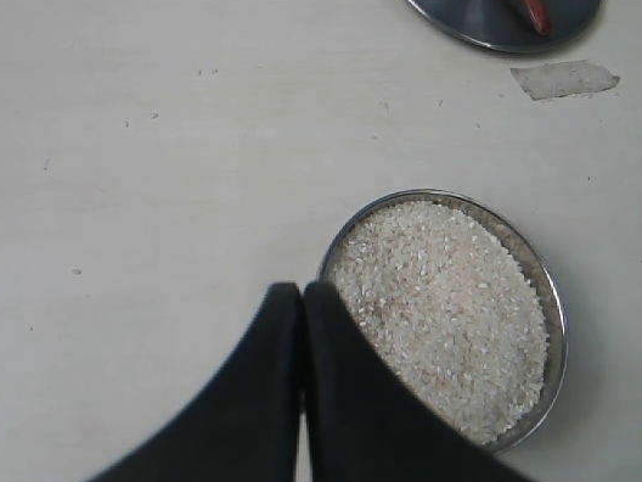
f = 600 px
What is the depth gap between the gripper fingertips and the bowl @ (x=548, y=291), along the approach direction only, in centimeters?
19.7 centimeters in the pointing direction.
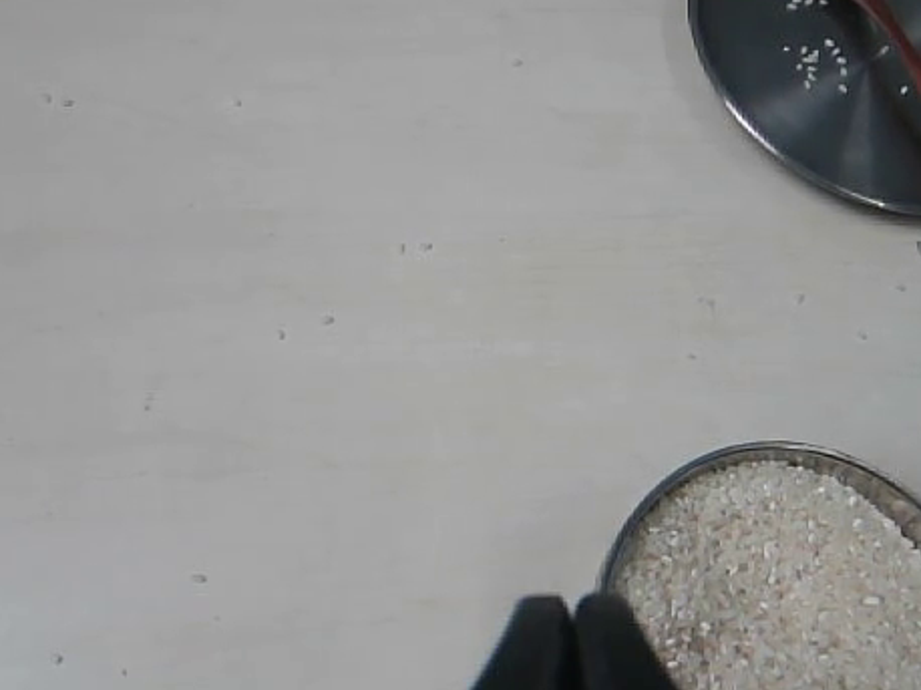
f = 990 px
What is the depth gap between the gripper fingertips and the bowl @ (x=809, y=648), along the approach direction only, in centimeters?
18.5 centimeters in the pointing direction.
